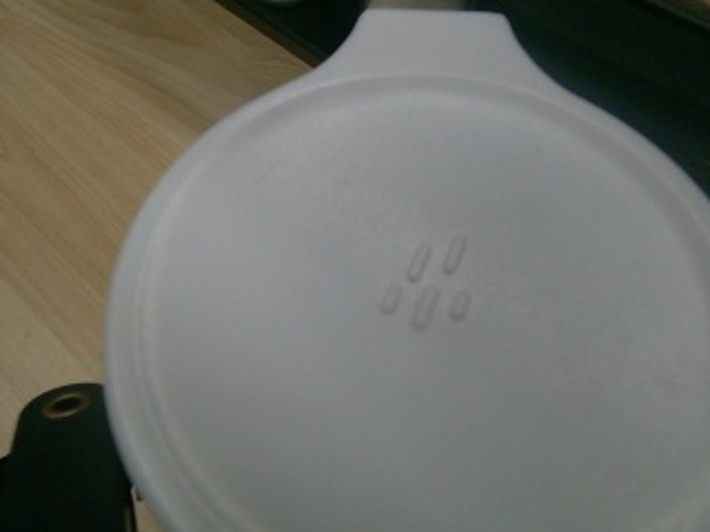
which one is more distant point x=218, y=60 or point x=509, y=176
My answer is point x=218, y=60.
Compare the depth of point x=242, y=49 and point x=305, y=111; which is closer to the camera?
Going with point x=305, y=111.
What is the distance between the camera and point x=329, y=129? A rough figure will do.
About 0.09 m from the camera.
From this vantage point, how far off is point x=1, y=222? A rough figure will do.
Maybe 0.27 m.
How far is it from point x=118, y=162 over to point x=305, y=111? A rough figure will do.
Around 0.25 m, point to point.
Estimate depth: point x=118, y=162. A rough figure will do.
It's about 0.30 m away.
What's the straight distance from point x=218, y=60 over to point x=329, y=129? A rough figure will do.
Somewhere around 0.30 m.
